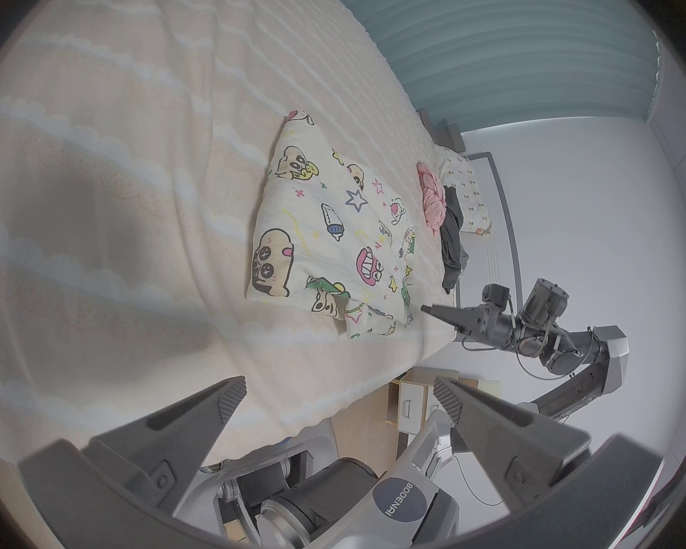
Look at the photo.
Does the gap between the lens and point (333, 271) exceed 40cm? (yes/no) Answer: No
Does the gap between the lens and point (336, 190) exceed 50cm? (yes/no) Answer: No
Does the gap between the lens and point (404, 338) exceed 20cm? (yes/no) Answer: Yes
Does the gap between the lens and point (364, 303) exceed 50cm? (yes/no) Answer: No
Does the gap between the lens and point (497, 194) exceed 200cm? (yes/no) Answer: No
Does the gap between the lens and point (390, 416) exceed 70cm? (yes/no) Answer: Yes
